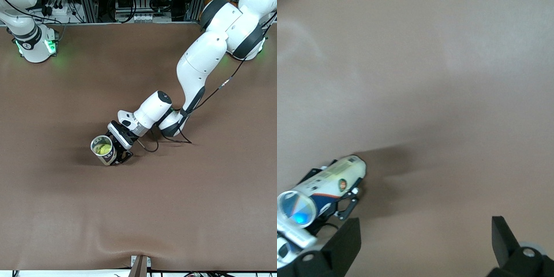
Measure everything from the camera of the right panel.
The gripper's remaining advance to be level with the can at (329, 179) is 28.8 centimetres.
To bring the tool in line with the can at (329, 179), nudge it left.
